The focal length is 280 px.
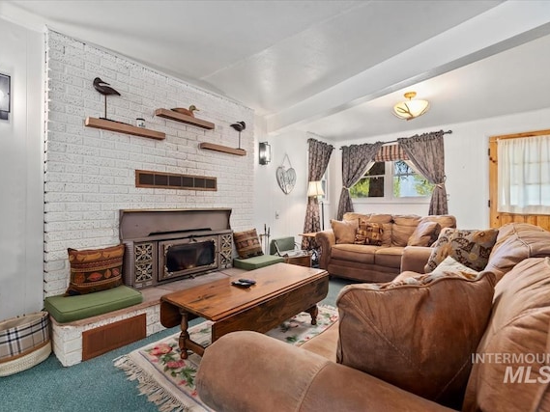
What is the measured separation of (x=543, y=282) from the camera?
684mm

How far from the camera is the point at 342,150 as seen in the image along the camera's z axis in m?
5.85

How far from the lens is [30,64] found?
229 cm

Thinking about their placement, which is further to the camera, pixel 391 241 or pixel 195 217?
pixel 391 241

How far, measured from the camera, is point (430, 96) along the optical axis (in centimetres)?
345

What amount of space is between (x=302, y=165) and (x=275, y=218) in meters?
1.20

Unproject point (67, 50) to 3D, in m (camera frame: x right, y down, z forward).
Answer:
(-1.78, -1.34, 2.42)

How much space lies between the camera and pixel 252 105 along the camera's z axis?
3955 mm

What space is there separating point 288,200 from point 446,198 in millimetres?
2655

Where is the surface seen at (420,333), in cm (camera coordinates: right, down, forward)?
(38, 33, 71)

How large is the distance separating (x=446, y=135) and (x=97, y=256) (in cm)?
522

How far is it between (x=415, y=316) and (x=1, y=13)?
3.30 metres

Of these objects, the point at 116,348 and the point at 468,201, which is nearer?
the point at 116,348

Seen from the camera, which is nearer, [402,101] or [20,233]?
[20,233]

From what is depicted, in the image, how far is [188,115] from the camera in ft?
10.5

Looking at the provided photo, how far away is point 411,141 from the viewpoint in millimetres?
4905

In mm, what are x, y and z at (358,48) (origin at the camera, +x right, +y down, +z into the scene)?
(750, -1419, 2479)

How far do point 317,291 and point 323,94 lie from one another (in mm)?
2384

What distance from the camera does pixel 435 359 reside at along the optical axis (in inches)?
28.0

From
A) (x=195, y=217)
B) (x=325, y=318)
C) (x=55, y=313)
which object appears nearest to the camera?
(x=55, y=313)

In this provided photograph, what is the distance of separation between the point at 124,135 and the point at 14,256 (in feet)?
4.44

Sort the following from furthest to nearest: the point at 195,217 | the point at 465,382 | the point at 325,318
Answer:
the point at 195,217
the point at 325,318
the point at 465,382

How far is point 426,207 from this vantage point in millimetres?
4883
